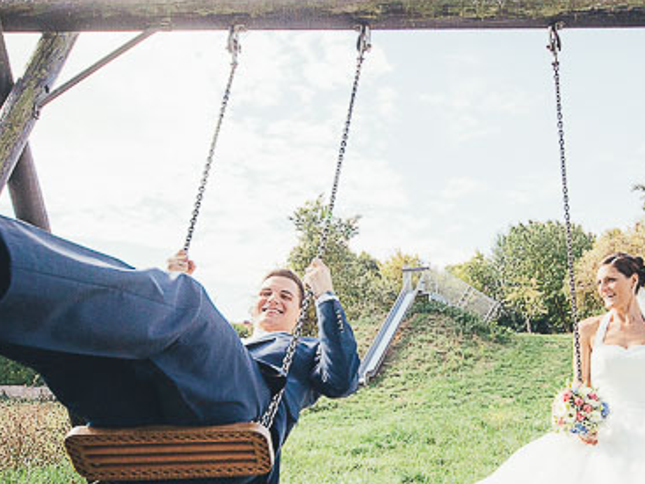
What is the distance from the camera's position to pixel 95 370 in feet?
8.01

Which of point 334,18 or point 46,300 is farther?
point 334,18

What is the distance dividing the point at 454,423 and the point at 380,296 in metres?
10.7

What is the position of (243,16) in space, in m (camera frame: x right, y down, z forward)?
(-0.35, -1.16, 3.62)

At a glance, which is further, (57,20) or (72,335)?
(57,20)

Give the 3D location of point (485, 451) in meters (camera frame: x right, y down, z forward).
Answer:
(1.96, 2.48, 6.72)

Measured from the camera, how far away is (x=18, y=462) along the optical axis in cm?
617

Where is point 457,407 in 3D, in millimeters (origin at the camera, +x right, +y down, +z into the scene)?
(2557, 3069, 10646)

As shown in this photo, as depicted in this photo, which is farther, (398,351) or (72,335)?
(398,351)

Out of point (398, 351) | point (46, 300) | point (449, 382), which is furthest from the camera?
point (398, 351)

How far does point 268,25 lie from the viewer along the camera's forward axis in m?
3.63

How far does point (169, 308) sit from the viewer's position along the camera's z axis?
7.56 feet

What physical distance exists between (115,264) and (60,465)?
14.8 feet

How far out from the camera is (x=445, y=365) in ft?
48.6

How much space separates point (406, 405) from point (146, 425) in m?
9.55

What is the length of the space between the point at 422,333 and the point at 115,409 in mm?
14982

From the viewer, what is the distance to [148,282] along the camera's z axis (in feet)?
7.55

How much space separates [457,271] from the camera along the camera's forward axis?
47702 millimetres

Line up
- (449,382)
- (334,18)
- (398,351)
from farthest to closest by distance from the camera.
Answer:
(398,351) > (449,382) > (334,18)

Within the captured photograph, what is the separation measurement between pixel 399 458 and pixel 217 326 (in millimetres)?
5056

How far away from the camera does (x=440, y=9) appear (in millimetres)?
3417

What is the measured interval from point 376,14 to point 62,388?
2.37m

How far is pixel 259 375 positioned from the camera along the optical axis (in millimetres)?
2927
